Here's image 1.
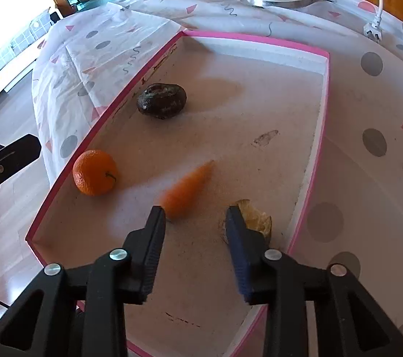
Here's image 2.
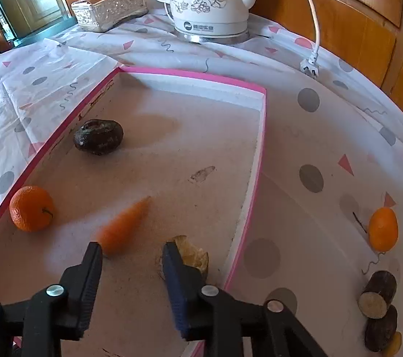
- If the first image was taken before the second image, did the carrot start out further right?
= yes
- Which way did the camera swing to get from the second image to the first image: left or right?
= left
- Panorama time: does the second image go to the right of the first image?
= yes
